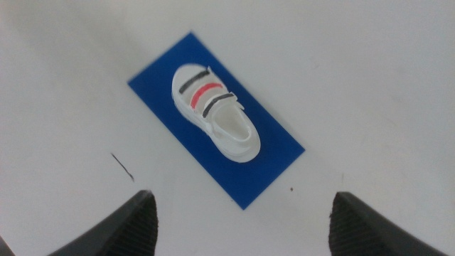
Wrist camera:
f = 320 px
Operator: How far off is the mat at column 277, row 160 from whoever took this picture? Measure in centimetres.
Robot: 37.0 centimetres
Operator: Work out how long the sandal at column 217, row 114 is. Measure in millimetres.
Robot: 129 millimetres
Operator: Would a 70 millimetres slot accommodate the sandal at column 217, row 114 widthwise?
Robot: Yep
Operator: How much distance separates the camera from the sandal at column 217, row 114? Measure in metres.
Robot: 0.332 metres
